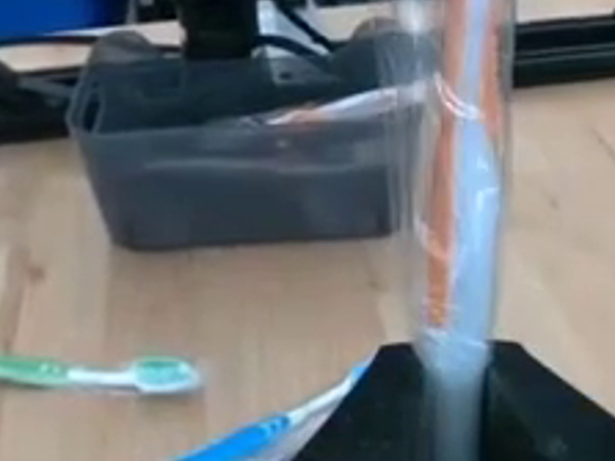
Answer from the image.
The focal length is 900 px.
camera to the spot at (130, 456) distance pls 40 cm, roughly.
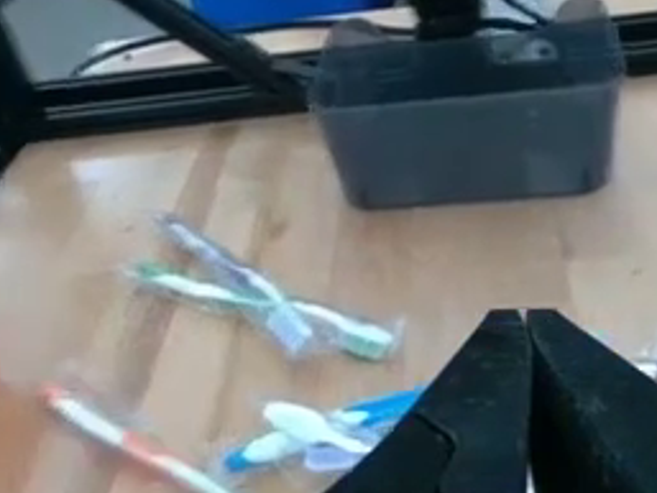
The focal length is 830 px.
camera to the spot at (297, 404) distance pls 43 cm, roughly.
